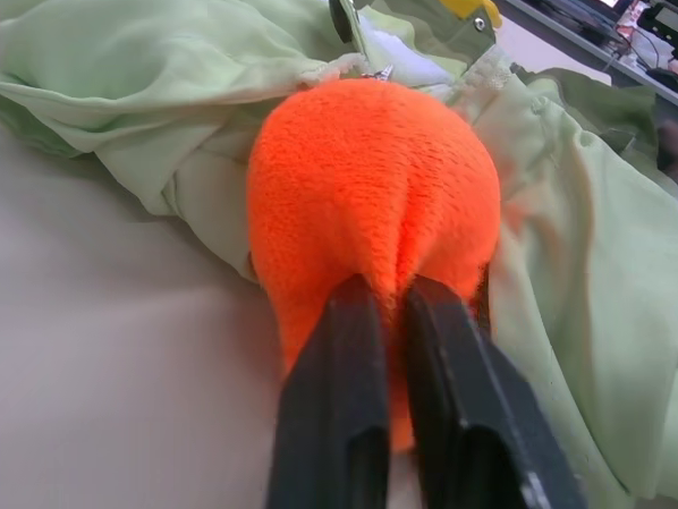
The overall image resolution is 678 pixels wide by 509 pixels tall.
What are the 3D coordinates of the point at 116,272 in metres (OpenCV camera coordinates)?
(-0.067, 0.005, 0.133)

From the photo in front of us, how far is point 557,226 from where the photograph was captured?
0.479 ft

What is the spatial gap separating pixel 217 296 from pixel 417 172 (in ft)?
0.259

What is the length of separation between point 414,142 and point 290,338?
0.052 metres

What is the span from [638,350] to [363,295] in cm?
8.4

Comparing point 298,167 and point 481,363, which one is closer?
point 481,363

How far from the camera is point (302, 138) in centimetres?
10.2

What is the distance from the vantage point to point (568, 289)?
0.133 m

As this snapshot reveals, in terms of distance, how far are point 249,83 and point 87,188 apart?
0.070 m

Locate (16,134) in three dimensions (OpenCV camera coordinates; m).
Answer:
(-0.108, -0.040, 0.147)

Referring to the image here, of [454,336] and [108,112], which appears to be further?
[108,112]

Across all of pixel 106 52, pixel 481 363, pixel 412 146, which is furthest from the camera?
pixel 106 52

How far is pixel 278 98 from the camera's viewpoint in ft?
0.413

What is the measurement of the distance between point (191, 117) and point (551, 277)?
0.118 m

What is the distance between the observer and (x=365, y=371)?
64 mm

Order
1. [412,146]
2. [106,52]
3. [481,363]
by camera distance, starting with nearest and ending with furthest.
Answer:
[481,363] < [412,146] < [106,52]

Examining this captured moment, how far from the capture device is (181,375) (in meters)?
0.123

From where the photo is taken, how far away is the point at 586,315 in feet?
0.405

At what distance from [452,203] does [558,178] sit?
87 millimetres

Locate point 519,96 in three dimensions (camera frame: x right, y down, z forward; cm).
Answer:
(7.1, -6.2, 17.5)

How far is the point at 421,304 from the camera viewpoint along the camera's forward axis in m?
0.080

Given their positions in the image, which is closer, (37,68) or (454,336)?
(454,336)

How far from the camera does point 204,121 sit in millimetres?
127
